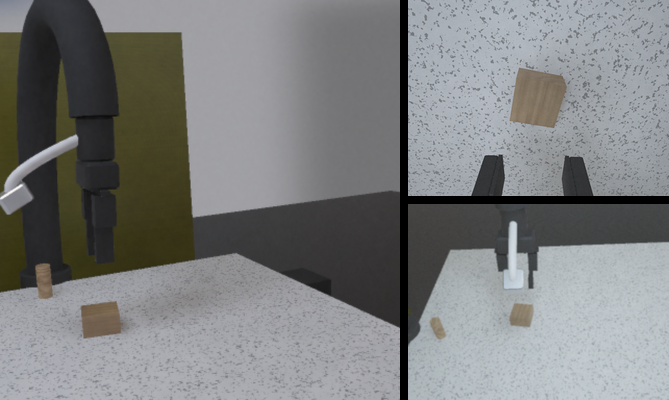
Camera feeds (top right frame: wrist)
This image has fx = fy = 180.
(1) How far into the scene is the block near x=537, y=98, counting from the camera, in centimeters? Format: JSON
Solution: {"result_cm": 17.0}
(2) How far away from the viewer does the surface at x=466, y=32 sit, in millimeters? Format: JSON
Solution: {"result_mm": 169}
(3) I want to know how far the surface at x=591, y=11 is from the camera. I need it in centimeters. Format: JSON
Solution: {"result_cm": 16.2}
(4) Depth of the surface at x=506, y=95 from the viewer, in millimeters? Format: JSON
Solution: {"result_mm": 201}
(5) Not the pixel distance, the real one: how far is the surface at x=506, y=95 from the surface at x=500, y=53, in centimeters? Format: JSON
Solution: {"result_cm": 4.8}
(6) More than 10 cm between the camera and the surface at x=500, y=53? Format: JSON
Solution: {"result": true}
